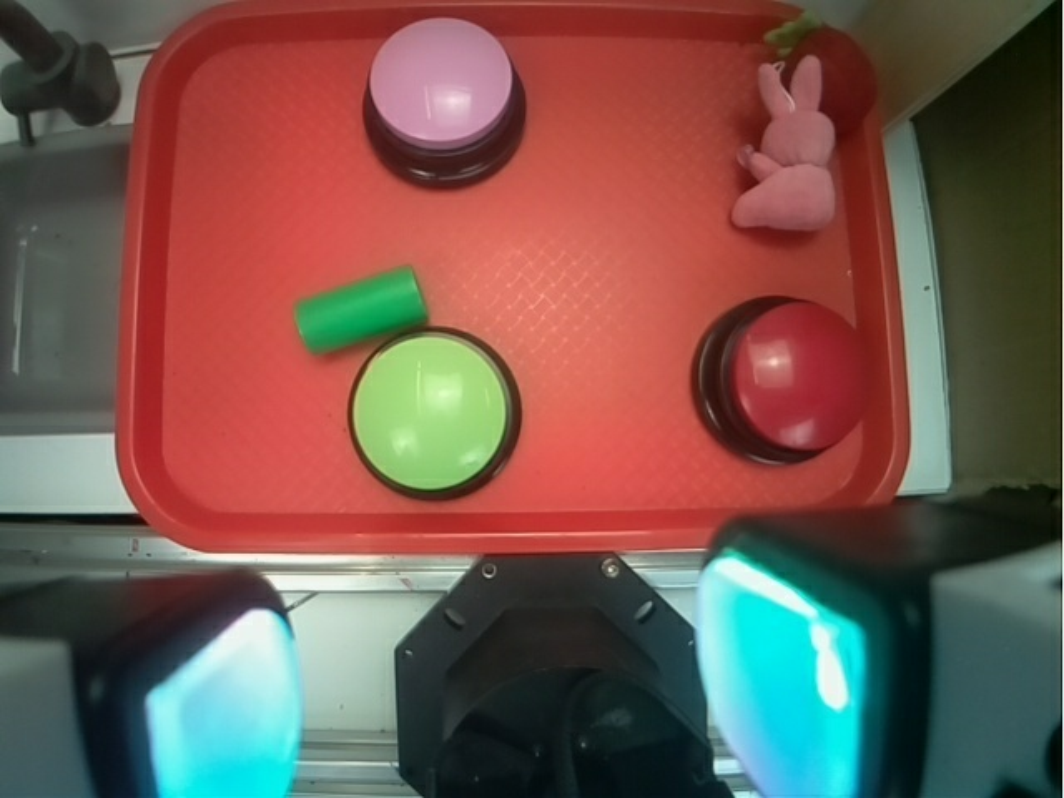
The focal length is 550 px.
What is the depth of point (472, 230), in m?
0.29
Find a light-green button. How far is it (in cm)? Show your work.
Pixel: (433, 413)
Endpoints: (349, 413), (519, 413)
Apparent span = 519 - 349 = 170 px
Real span ≈ 8.1 cm
Distance from the camera = focal length × real span / apparent span = 550 × 8.1 / 170 = 26.2 cm
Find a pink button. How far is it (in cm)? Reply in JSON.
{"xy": [443, 82], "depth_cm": 26.1}
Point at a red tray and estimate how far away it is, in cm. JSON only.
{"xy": [499, 522], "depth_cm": 27.8}
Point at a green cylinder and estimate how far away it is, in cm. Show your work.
Pixel: (358, 311)
Endpoints: (298, 330), (422, 292)
Apparent span = √((422 - 298)² + (330 - 292)²) = 130 px
Real span ≈ 6.2 cm
Distance from the camera = focal length × real span / apparent span = 550 × 6.2 / 130 = 26.2 cm
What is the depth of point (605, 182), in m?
0.29
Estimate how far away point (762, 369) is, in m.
0.26
